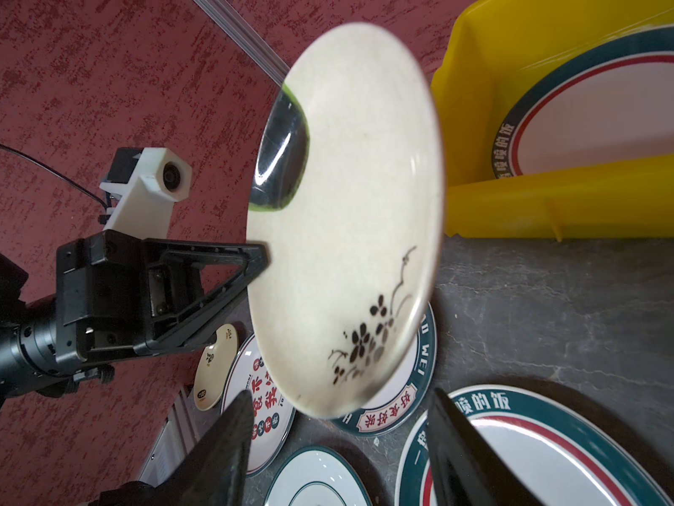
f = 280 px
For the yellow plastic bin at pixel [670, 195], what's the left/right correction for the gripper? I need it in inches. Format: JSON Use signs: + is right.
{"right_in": 7.7}
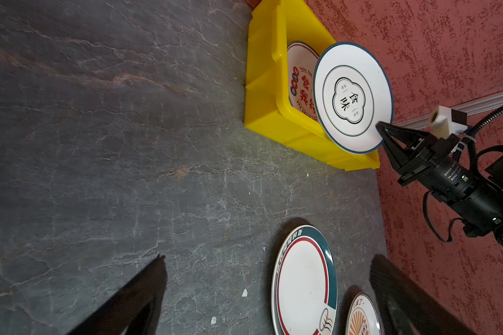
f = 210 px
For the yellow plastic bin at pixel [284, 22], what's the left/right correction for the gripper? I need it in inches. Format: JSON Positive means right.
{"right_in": 0.9}
